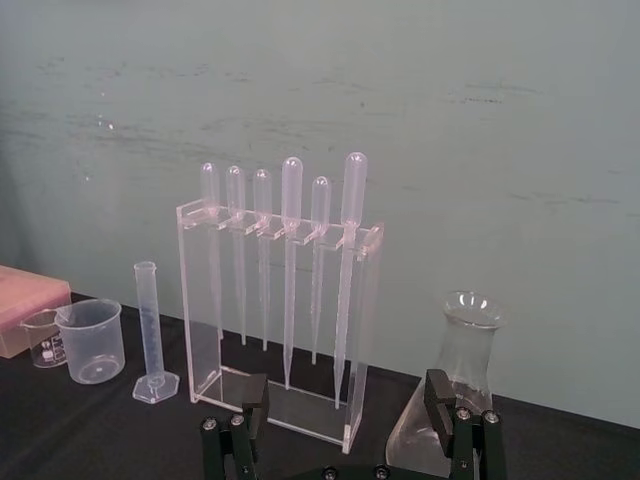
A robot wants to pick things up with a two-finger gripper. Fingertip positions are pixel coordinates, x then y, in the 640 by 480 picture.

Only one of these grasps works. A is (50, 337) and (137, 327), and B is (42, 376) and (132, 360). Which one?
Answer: A

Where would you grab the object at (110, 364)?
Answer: [[48, 349], [136, 327]]

